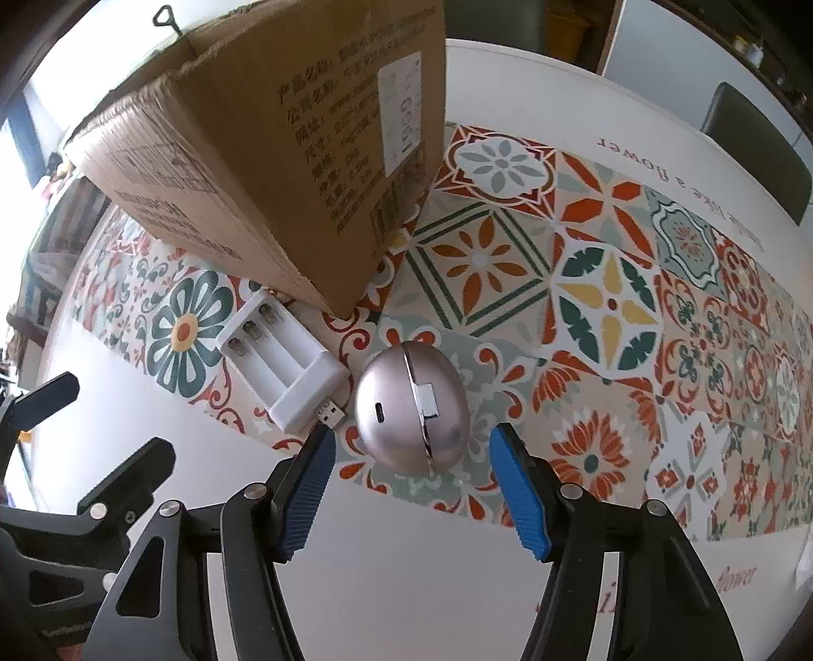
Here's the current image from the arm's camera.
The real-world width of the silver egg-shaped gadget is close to 50 millimeters.
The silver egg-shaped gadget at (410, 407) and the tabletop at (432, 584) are 100 millimeters apart.
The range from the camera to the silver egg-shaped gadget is 129 millimeters.
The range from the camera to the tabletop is 131 millimeters.
